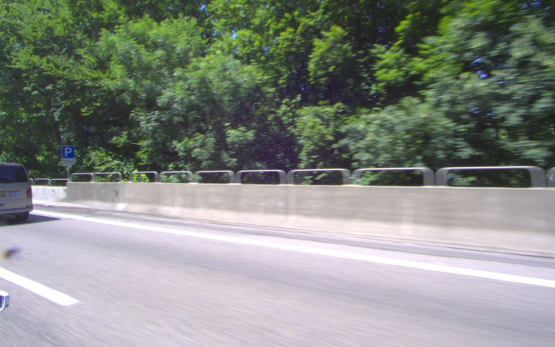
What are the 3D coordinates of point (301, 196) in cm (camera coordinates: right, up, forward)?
(64, -60, 828)

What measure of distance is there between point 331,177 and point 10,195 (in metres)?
13.5

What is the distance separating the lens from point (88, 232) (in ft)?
27.3

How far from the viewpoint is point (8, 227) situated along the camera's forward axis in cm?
927

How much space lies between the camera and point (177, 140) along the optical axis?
18.5 m

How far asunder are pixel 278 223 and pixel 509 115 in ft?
27.0

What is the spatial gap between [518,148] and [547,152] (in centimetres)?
80

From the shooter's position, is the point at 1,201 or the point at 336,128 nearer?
the point at 1,201

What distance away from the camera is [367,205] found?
7.32 meters

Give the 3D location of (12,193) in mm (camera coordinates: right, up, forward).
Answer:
(-8311, -607, 9742)

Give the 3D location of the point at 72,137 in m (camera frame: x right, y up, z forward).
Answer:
(-16.03, 2.68, 24.30)

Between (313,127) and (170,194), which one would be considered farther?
(313,127)

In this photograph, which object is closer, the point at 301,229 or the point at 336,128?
the point at 301,229

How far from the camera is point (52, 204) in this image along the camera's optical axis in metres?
14.8

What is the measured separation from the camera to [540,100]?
31.2ft

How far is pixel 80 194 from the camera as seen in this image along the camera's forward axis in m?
14.6

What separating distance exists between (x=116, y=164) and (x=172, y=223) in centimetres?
1369

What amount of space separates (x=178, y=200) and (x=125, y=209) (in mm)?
2998

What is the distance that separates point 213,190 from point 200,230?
180cm

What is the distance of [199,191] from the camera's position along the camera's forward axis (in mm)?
10409

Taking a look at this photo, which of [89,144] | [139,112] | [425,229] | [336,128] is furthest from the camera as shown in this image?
[89,144]

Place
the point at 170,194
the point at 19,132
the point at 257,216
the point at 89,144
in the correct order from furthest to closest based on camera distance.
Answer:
the point at 19,132 > the point at 89,144 > the point at 170,194 > the point at 257,216

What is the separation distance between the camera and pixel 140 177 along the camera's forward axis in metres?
19.4
